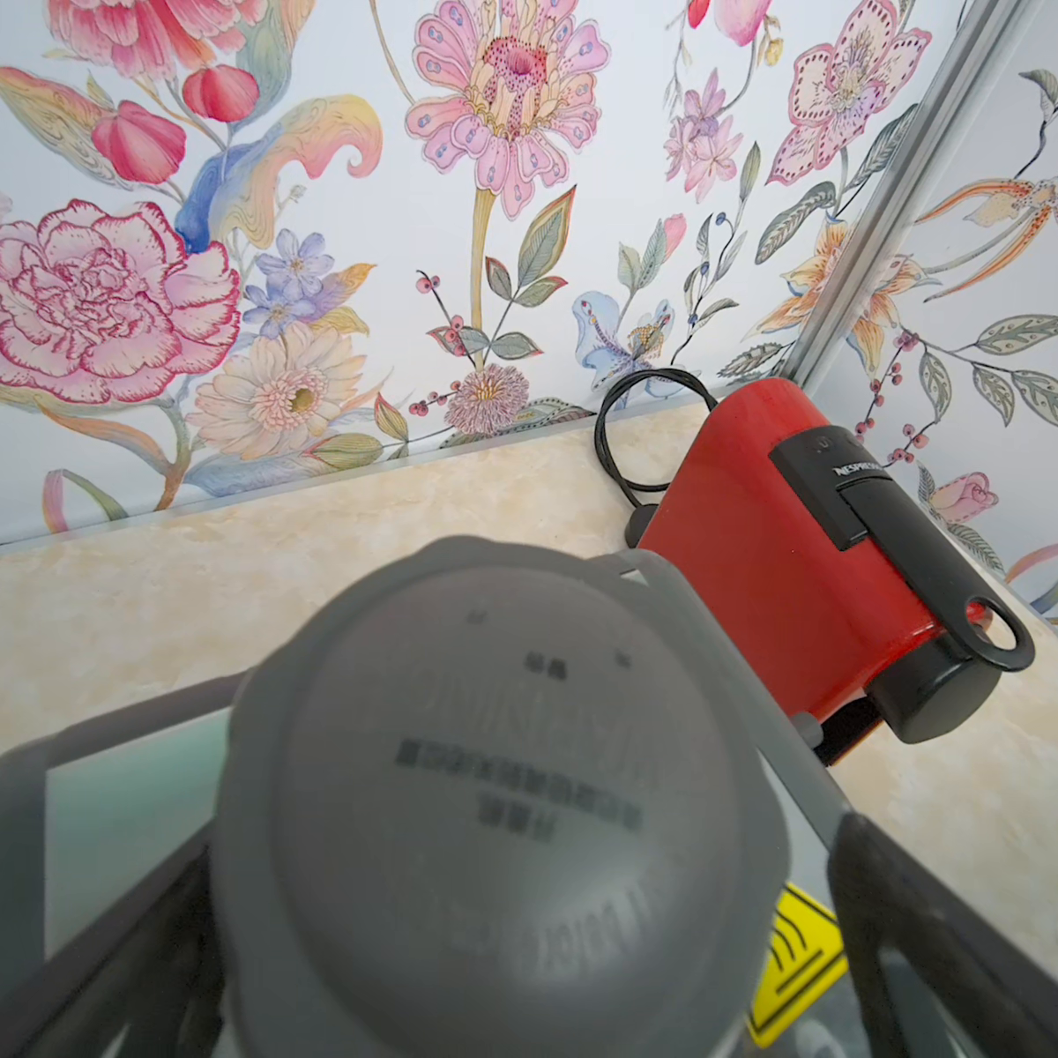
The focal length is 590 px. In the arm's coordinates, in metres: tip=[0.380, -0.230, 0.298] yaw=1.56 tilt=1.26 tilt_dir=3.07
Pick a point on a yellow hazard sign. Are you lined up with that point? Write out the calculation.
Yellow hazard sign: at (798, 960)
Going straight down, the gripper lands at: (435, 1052)
Offset right in the picture ≈ 0.048 m
Offset up in the picture ≈ -0.009 m (as if seen from straight overhead; perspective puts the point's pixel above the landing spot)
Picture right, in the arm's axes = (cos(yaw), sin(yaw)) = (cos(1.56), sin(1.56)) = (0.011, 1.000)
Picture up, in the arm's axes = (-sin(yaw), cos(yaw)) = (-1.000, 0.011)
Move = offset right · picture right + offset up · picture up = 0.048 · (0.011, 1.000) + (-0.009) · (-1.000, 0.011) = (0.010, 0.048) m
Goal = tip + move = (0.380, -0.230) + (0.010, 0.048) = (0.390, -0.182) m
Length of the move = √(0.010² + 0.048²) = 0.049 m
Lined up (within 0.02 m)? 0.049 ≥ 0.02, so no
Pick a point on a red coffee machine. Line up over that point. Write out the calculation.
Red coffee machine: at (757, 549)
Going straight down, the gripper lands at: (435, 1052)
Offset right in the picture ≈ 0.155 m
Offset up in the picture ≈ 0.204 m
Picture right, in the arm's axes = (cos(yaw), sin(yaw)) = (cos(1.56), sin(1.56)) = (0.011, 1.000)
Picture up, in the arm's axes = (-sin(yaw), cos(yaw)) = (-1.000, 0.011)
Move = offset right · picture right + offset up · picture up = 0.155 · (0.011, 1.000) + 0.204 · (-1.000, 0.011) = (-0.202, 0.157) m
Goal = tip + move = (0.380, -0.230) + (-0.202, 0.157) = (0.178, -0.073) m
Length of the move = √((-0.202)² + 0.157²) = 0.256 m
Lined up before the move (within 0.02 m)? 0.256 ≥ 0.02, so no
